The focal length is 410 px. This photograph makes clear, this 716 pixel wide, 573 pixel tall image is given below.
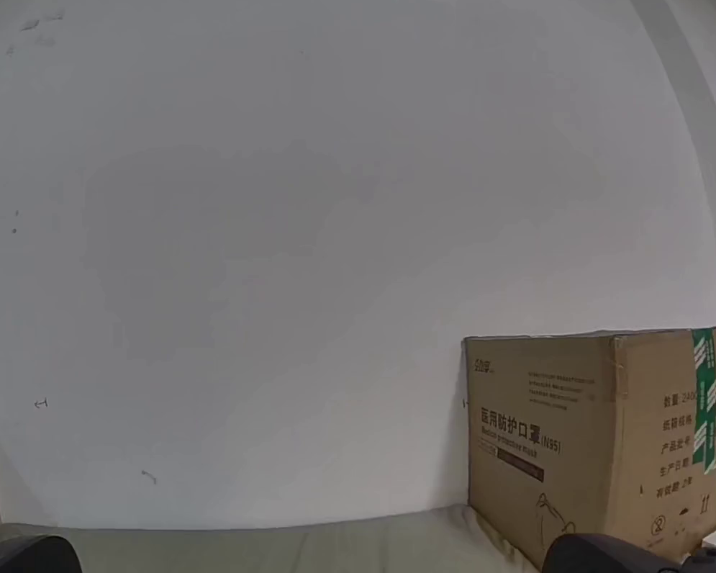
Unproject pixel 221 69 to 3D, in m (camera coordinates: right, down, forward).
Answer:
(-0.409, -0.706, 1.150)

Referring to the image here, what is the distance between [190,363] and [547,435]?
0.885m

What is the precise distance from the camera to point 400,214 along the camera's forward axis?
3.808 feet

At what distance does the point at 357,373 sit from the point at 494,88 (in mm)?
1045

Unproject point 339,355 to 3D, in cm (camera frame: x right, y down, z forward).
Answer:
(-4.9, 18.5, 107.9)

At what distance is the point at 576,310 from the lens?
1209 mm

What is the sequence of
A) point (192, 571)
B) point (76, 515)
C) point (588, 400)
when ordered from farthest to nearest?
point (76, 515) > point (192, 571) > point (588, 400)

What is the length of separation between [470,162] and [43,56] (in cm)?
156.3

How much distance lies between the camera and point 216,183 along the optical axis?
3.591ft

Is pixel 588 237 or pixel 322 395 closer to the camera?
pixel 322 395

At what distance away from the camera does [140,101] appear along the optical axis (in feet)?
3.601

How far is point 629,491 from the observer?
536mm

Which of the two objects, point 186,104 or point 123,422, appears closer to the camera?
point 123,422

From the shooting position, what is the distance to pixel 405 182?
1.177 m

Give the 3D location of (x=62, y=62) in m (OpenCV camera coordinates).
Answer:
(-1.007, -0.860, 1.077)

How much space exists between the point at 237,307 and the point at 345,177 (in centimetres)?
47.6

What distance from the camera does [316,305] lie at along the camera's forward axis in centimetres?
108.8

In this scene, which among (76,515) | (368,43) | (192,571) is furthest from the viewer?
(368,43)

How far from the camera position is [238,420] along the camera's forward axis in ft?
3.315

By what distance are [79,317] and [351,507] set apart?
0.951 metres

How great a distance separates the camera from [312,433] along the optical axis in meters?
1.036

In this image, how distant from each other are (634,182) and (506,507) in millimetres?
1235
